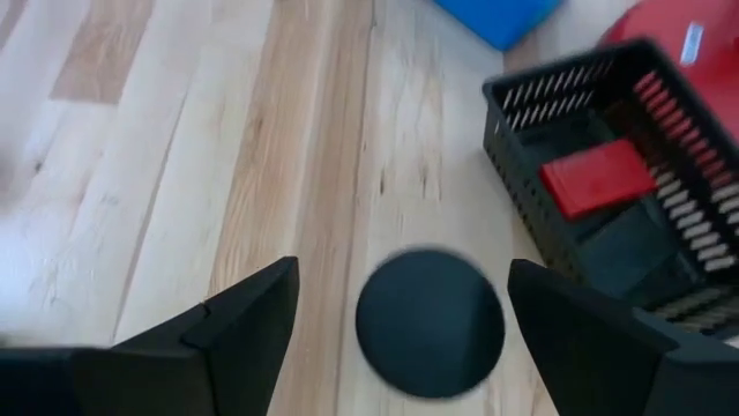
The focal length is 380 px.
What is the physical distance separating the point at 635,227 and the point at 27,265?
349mm

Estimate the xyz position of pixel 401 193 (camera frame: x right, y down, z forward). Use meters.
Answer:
(0.019, -0.010, 0.236)

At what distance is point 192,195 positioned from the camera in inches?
9.03

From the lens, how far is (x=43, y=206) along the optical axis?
0.22 meters

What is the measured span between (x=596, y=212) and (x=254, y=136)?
219mm

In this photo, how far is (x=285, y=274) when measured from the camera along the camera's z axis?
0.304ft

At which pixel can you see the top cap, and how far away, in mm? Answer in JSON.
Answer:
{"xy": [430, 321], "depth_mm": 111}

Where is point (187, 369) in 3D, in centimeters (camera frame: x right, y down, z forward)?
(-2.7, 2.3, 5.4)

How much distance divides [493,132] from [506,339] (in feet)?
0.39

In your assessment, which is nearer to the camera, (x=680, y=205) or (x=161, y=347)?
(x=161, y=347)

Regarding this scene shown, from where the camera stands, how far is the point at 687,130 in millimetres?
209

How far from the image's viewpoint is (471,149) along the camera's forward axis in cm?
24.8

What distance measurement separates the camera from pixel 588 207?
218 millimetres

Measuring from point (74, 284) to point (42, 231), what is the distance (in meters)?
0.04

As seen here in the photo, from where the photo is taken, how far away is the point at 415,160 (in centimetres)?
24.4

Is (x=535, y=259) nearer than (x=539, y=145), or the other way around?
(x=535, y=259)

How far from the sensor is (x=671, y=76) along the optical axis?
8.24 inches

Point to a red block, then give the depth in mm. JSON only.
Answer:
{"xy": [601, 173], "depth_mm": 224}

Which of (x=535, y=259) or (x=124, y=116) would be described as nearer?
(x=535, y=259)
